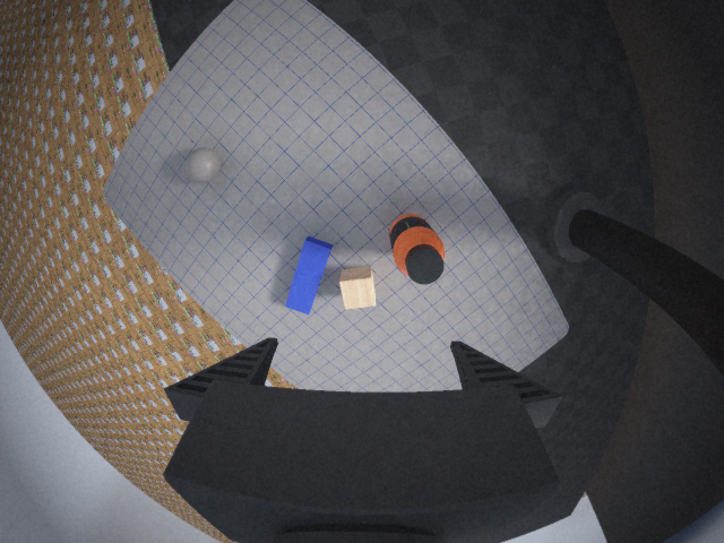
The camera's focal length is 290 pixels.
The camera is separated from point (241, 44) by 23.5 centimeters.
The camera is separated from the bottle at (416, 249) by 22.5 centimeters.
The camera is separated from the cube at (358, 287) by 30.4 centimeters.
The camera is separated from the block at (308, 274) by 31.9 centimeters.
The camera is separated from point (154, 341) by 134.5 centimeters.
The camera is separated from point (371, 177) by 29.3 centimeters.
